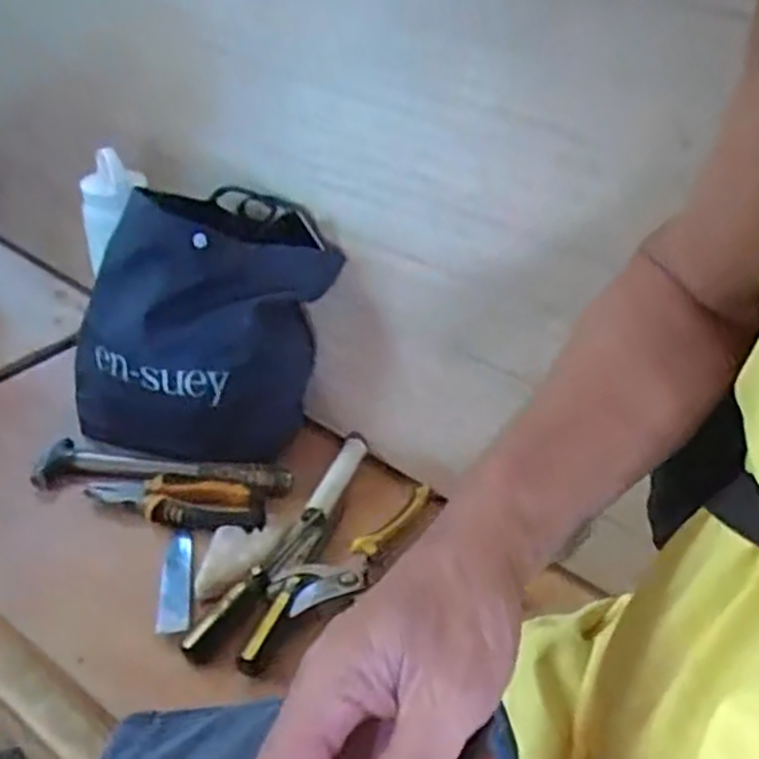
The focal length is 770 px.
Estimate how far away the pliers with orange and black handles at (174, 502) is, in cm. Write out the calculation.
Endpoints: (85, 493), (265, 508)
Physical size ~ 16.2 cm
Apparent size = sqrt((265 - 85)**2 + (508 - 493)**2) = 181 px
Distance from the camera = focal length * physical size / apparent size = 770 * 16.2 / 181 = 68.9 cm
